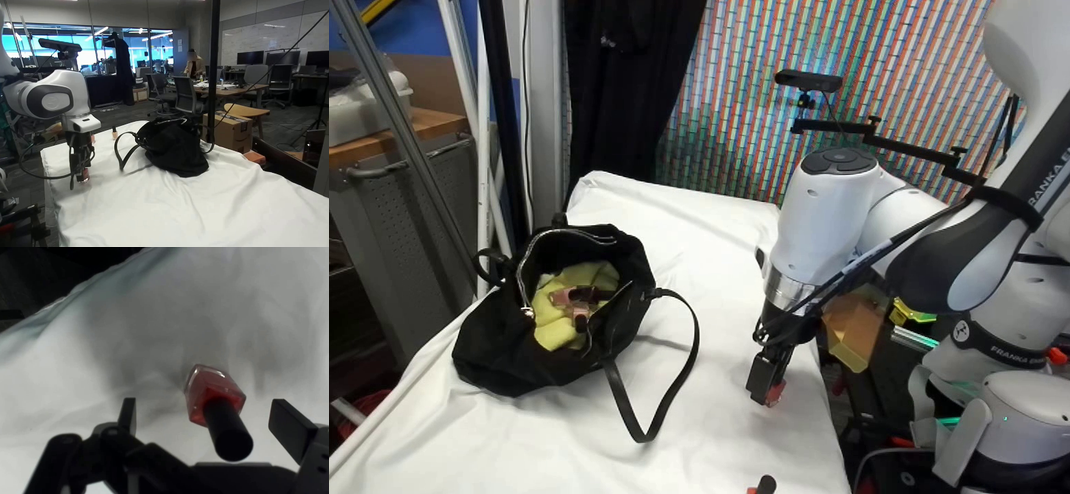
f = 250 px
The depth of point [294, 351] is 182 mm.
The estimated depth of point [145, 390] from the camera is 193 mm.
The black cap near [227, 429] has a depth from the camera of 116 mm.
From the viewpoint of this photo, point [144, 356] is 185 mm away.
